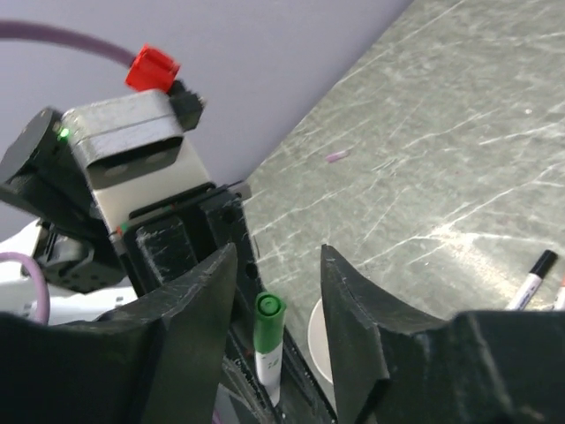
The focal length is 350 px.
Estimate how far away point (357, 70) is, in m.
0.652
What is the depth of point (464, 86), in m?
0.503
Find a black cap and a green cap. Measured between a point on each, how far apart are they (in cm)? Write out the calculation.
Black cap: pixel (546, 261), depth ~ 35.2 cm
Green cap: pixel (269, 306), depth ~ 13.4 cm
Difference across the image ~ 27.1 cm
Depth difference = 35.2 - 13.4 = 21.8 cm
Total distance = sqrt(difference across the image**2 + depth difference**2) = sqrt(27.1**2 + 21.8**2) = 34.8 cm
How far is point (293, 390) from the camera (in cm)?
45.5
